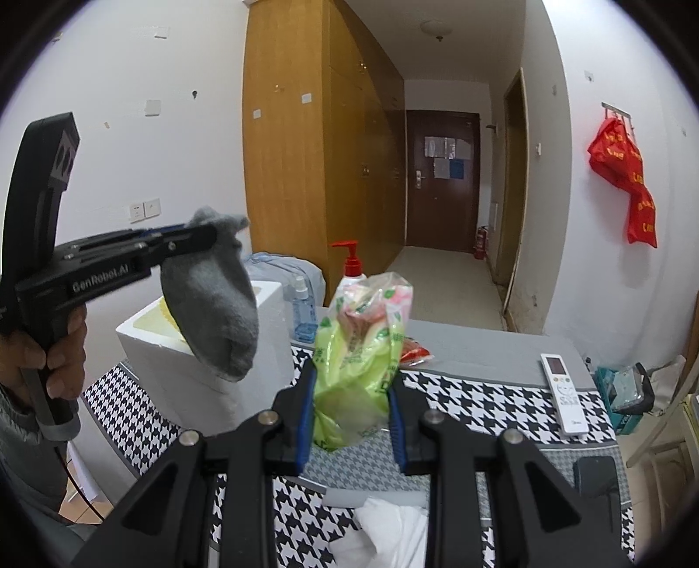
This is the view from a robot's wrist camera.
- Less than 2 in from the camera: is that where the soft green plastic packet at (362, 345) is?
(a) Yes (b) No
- b
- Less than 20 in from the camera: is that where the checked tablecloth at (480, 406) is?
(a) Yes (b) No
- a
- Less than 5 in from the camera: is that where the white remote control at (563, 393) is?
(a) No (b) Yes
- a
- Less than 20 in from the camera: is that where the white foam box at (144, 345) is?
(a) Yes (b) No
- a
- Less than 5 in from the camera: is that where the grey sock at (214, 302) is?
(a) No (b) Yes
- a
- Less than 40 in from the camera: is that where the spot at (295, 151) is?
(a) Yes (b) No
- b
